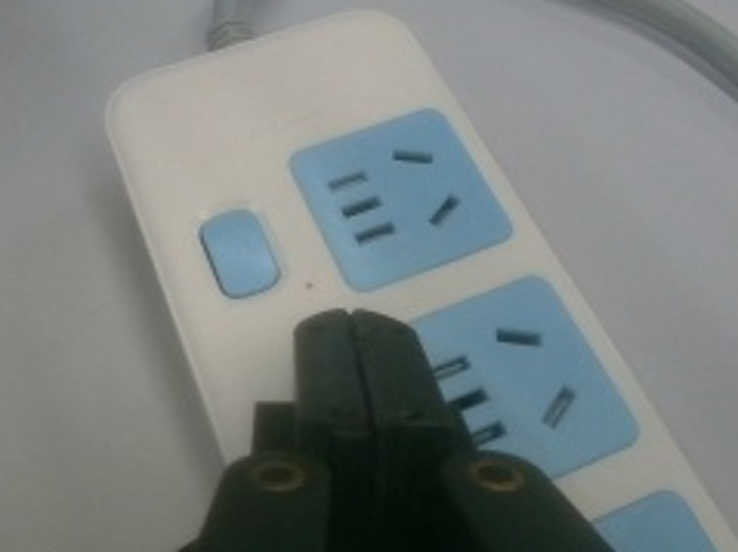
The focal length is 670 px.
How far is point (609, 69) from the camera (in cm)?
18.0
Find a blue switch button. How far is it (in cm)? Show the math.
Position in the image: (233, 235)
Endpoints: (210, 264), (268, 242)
Apparent span = √((268 - 210)² + (264 - 242)²) = 62 px
Physical span ≈ 1.2 cm
Distance = focal length · physical span / apparent span = 670 · 1.2 / 62 = 13.0 cm
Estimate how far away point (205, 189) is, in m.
0.13
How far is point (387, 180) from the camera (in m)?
0.13
